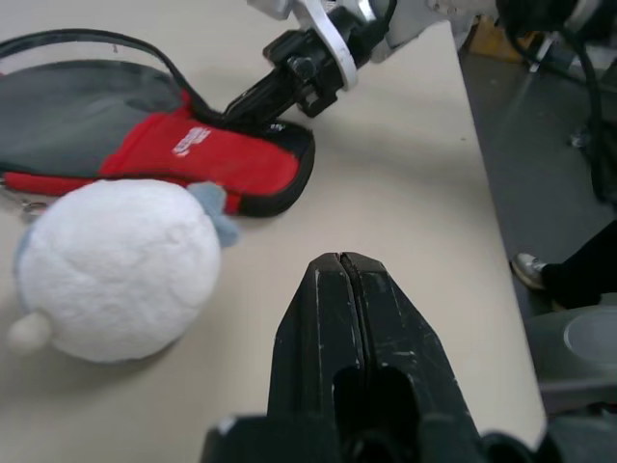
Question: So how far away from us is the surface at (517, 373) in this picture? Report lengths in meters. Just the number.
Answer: 0.214

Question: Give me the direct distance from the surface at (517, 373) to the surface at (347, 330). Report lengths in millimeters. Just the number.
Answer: 197

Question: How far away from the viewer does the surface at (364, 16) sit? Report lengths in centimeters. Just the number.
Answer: 27.6

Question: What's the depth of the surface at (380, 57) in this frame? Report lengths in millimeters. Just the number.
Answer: 307

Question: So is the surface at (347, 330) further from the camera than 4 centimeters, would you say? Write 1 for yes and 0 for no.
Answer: 1

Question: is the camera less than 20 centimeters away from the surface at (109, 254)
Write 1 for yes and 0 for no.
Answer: 1

